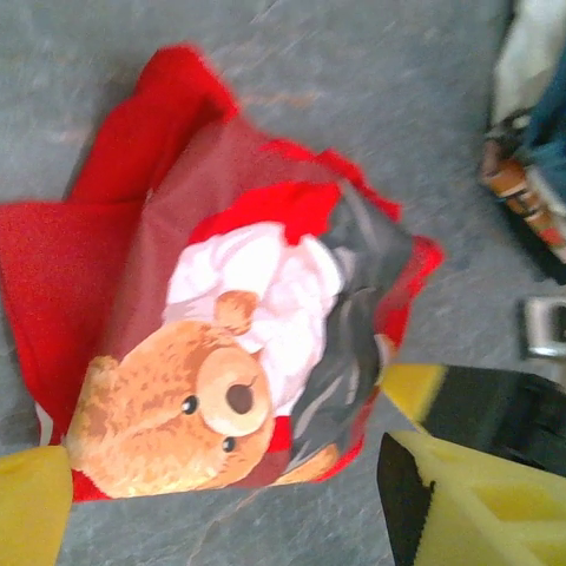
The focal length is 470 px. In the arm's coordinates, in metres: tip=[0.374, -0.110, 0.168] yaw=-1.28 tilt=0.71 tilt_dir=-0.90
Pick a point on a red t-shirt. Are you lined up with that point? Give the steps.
Red t-shirt: at (223, 318)
Going straight down, the gripper lands at: (22, 314)
Gap right in the image ≈ 0.081 m
Gap up in the image ≈ -0.009 m
Image right, in the arm's axes = (cos(yaw), sin(yaw)) = (cos(-1.28), sin(-1.28)) = (0.287, -0.958)
Image up, in the arm's axes = (-sin(yaw), cos(yaw)) = (0.958, 0.287)
Move = gap right × image right + gap up × image up = 0.081 × (0.287, -0.958) + (-0.009) × (0.958, 0.287) = (0.015, -0.080) m
Target = tip + move = (0.374, -0.110) + (0.015, -0.080) = (0.389, -0.190) m
Distance to move = √(0.015² + (-0.080)²) = 0.081 m
Lined up (within 0.02 m)? 0.081 ≥ 0.02, so no
